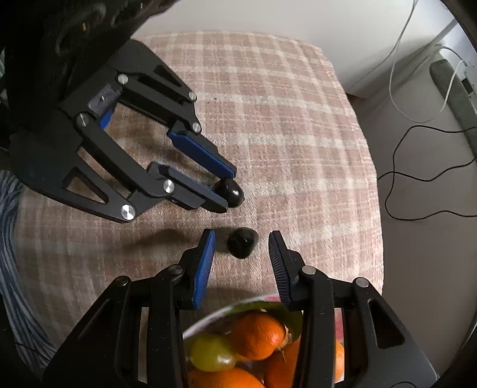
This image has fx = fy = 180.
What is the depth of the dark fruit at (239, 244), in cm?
13.5
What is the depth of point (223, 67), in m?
0.186
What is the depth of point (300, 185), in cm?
16.9
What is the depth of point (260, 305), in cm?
9.5
